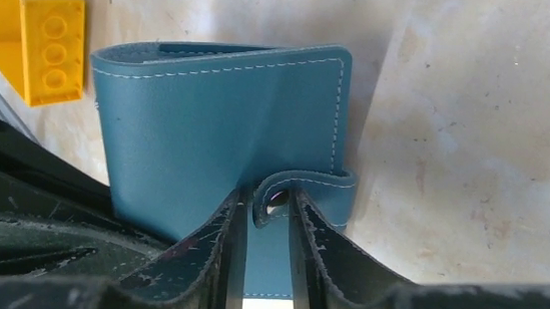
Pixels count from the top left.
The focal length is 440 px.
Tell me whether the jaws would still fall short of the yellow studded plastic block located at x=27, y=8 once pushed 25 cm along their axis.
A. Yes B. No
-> B.
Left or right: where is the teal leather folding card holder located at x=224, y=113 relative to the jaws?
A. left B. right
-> A.
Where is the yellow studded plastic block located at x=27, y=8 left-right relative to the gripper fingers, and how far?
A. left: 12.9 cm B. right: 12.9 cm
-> A.
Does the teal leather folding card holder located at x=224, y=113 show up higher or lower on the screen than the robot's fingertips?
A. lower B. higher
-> B.
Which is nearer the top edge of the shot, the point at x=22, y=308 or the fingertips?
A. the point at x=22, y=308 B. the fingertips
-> B.
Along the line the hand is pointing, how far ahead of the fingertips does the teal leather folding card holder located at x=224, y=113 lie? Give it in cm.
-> 1.1 cm
